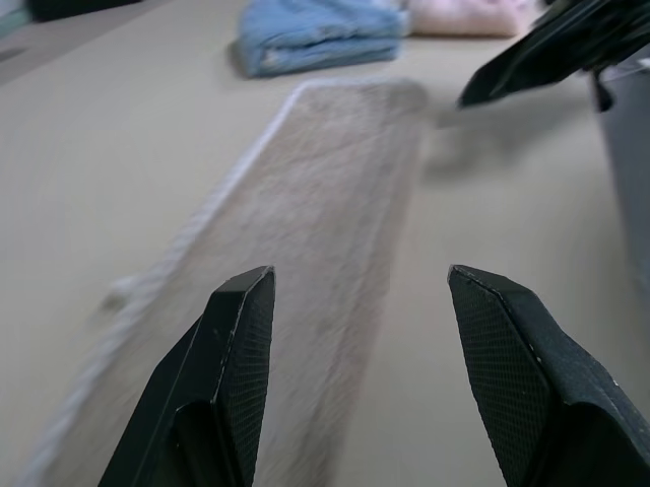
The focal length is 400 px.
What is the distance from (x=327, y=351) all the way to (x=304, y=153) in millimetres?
158

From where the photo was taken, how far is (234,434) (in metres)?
0.064

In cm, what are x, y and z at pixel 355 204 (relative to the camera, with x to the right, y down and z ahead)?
(1.8, -2.4, 23.7)

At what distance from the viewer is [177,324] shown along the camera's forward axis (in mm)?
184

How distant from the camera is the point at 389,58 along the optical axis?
40.1 centimetres

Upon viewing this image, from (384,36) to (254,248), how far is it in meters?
0.280

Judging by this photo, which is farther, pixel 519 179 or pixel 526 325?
pixel 519 179

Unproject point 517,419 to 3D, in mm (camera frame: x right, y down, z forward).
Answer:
(33, 30, 69)

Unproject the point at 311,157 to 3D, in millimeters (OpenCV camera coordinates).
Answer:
(-9, -61, 278)

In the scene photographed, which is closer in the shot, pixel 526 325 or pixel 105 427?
pixel 526 325

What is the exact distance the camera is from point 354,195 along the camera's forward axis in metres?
0.244

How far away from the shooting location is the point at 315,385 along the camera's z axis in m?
0.159

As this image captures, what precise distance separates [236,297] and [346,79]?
0.343m

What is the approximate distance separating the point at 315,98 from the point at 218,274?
207mm

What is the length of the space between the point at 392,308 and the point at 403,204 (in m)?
0.076

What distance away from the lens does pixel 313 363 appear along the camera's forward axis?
0.543ft

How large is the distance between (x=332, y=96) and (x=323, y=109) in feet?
0.084

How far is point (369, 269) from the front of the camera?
20.0 centimetres

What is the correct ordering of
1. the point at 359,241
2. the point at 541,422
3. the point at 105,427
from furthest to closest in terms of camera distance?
the point at 359,241 > the point at 105,427 > the point at 541,422

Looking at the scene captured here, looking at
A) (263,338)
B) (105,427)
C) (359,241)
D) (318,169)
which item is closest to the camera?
(263,338)

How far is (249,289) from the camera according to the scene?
3.22 inches

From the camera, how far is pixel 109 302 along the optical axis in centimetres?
19.8

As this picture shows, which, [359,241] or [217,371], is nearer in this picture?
[217,371]
